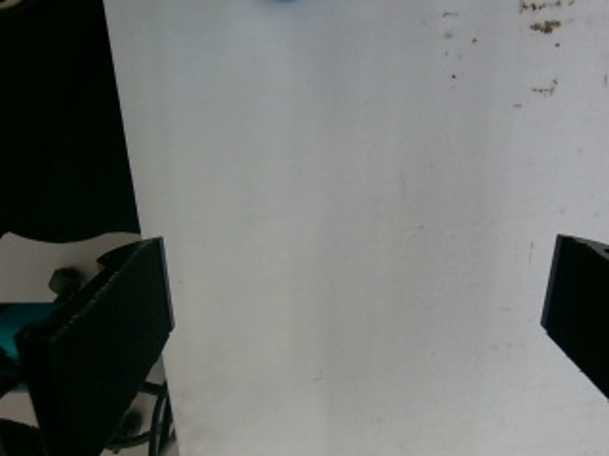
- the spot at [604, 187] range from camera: 24.5 centimeters.
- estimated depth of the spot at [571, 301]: 8.8 centimeters.
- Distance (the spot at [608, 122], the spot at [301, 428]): 27.0 centimeters.
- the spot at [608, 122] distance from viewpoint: 23.6 centimeters.
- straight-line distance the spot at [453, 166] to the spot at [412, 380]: 14.2 centimeters.
